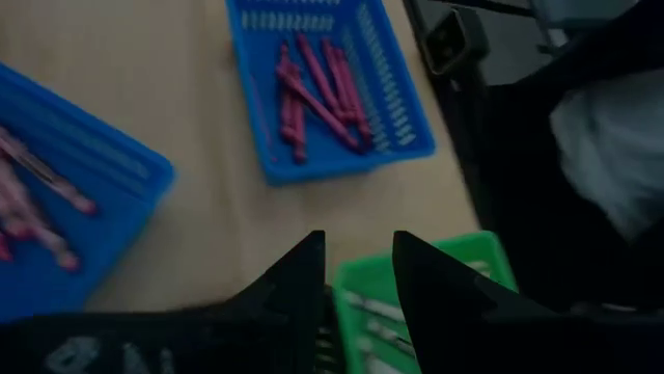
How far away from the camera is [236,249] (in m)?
0.210

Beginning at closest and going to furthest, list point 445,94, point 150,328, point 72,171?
point 150,328
point 72,171
point 445,94

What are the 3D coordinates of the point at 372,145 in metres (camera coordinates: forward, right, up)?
(0.264, 0.030, 0.034)

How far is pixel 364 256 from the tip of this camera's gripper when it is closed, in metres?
0.133

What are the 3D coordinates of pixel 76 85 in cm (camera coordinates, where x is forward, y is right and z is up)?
(20.8, -16.1, 6.5)

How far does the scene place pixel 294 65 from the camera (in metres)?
0.254

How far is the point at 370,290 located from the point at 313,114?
5.32 inches

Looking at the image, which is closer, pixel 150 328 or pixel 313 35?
pixel 150 328

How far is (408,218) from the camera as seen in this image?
0.859 feet

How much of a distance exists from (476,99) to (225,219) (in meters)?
0.230

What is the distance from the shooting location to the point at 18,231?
0.547 feet

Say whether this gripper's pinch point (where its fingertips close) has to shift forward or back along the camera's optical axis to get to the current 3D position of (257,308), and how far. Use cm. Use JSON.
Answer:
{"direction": "back", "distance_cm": 5.0}

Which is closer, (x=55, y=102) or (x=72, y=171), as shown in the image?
(x=55, y=102)

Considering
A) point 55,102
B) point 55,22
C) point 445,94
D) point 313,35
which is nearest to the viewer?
point 55,102

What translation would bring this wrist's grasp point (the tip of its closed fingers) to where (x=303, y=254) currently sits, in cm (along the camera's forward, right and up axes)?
(-2.4, -1.8, 0.3)

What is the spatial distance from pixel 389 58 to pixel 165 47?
16.0 cm

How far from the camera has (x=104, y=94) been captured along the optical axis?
212mm

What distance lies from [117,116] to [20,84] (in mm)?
66

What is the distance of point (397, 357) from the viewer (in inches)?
8.66

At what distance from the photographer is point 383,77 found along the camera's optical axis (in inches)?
9.79

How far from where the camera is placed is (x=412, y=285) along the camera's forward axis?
8.8cm

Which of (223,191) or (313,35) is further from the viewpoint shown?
(313,35)

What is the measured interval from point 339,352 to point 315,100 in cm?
16.9

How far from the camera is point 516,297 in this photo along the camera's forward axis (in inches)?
2.56

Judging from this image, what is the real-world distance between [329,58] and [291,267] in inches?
9.17

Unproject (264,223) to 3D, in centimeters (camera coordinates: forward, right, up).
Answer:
(22.2, -4.6, -2.2)

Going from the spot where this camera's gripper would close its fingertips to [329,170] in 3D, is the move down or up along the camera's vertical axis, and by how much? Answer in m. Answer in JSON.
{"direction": "up", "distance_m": 0.030}
